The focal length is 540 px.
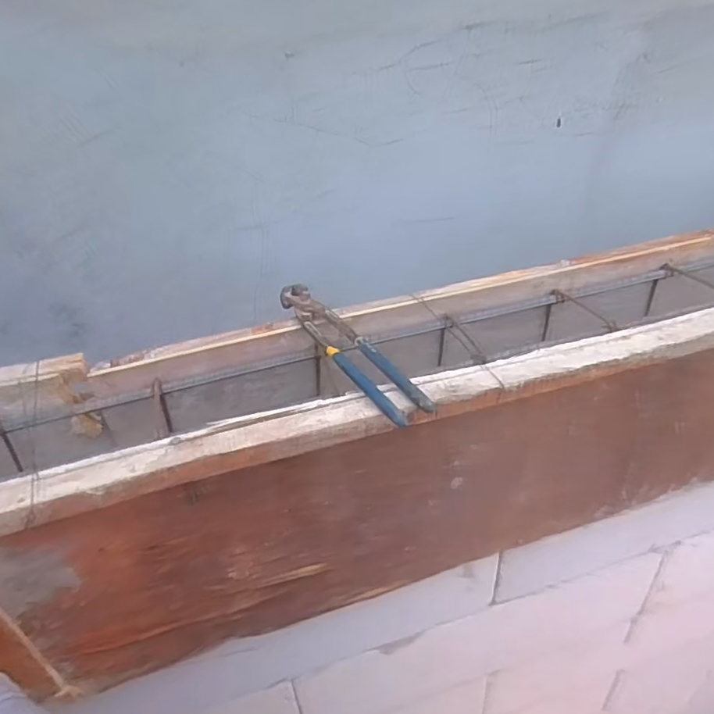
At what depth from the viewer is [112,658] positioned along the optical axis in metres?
0.559

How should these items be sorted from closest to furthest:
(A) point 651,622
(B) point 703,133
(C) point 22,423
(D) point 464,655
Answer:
1. (C) point 22,423
2. (D) point 464,655
3. (A) point 651,622
4. (B) point 703,133

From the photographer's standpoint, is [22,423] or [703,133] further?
[703,133]

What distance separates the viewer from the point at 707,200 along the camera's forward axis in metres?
1.554

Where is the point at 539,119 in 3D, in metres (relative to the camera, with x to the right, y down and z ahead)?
(0.437, -0.569, 1.295)

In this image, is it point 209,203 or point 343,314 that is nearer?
point 343,314

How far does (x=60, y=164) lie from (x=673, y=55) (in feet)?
4.629

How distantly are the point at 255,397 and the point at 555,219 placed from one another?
3.718ft

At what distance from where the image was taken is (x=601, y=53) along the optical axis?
4.141ft

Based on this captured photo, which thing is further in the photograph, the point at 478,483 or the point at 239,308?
the point at 239,308

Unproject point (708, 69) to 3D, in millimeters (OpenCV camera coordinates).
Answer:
(888, -726, 1365)

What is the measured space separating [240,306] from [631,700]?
49.86 inches

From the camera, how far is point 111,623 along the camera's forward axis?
53.7 cm

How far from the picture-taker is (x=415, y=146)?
120.7 cm

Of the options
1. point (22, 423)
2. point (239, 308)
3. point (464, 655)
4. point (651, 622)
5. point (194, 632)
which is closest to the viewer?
point (22, 423)

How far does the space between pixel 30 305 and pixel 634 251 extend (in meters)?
1.149

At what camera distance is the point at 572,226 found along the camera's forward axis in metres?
1.460

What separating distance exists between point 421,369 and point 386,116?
0.749m

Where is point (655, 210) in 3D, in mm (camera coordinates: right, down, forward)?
(842, -414, 1525)

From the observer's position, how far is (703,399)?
2.100ft

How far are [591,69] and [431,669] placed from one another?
131.8 cm

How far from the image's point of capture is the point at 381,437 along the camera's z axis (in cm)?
50.4

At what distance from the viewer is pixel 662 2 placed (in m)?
1.230
